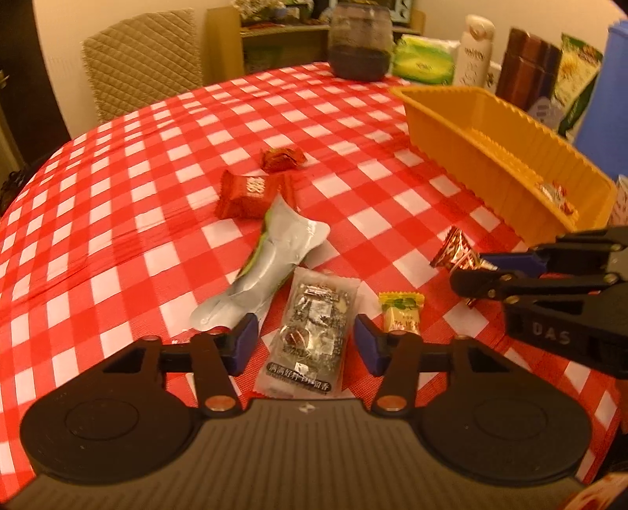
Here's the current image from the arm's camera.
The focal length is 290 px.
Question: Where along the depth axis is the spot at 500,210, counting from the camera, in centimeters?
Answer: 24.1cm

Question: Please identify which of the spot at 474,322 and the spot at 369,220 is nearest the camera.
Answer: the spot at 474,322

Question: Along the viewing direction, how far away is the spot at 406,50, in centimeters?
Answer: 50.1cm

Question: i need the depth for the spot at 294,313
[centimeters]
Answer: 16.5cm

